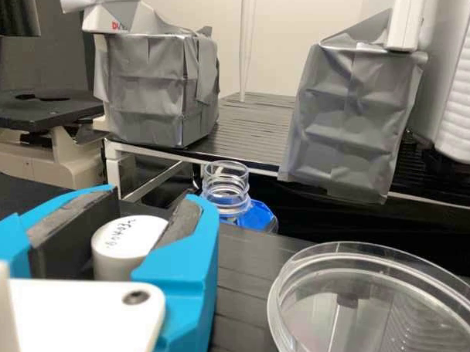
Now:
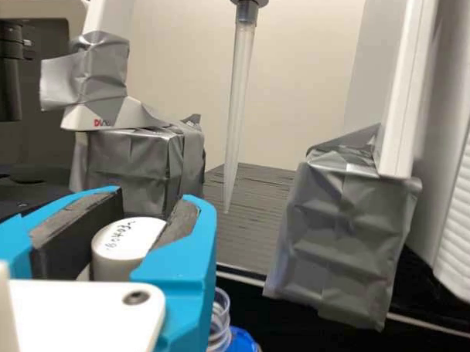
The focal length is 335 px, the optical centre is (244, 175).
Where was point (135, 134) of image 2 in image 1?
[152, 35]
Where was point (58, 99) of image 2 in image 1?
[77, 0]
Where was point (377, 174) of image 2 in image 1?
[385, 49]
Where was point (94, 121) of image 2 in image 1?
[112, 24]
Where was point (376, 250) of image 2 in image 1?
[381, 126]
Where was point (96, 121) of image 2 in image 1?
[113, 24]
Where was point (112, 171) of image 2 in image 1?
[133, 75]
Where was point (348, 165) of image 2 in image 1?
[358, 44]
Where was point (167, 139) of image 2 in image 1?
[182, 38]
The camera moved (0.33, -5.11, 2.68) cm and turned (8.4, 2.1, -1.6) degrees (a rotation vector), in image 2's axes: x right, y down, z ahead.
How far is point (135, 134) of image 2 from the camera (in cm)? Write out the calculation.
In image 1: (152, 35)
Lens distortion: small
With the camera's turn undone = (152, 35) rotated by (-8.4, -2.1, 1.6) degrees = (147, 86)
Parallax in y = 86 - 134 = -48 px
Pixels from centre = 86 - 175 = -89 px
Depth = (focal length * move down - pixels from centre * move ahead) / parallax = (335 * (-5.11) - (-89) * 2.68) / (-48) = (-1711.85 - (-238.52)) / (-48) = -1473.33 / (-48) = 30.7 cm
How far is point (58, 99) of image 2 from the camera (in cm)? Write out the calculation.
In image 1: (77, 0)
Lens distortion: small
With the camera's turn undone = (77, 0) rotated by (-8.4, -2.1, 1.6) degrees = (77, 52)
Parallax in y = 52 - 99 = -47 px
Pixels from centre = 52 - 175 = -123 px
Depth = (focal length * move down - pixels from centre * move ahead) / parallax = (335 * (-5.11) - (-123) * 2.68) / (-47) = (-1711.85 - (-329.64)) / (-47) = -1382.21 / (-47) = 29.4 cm
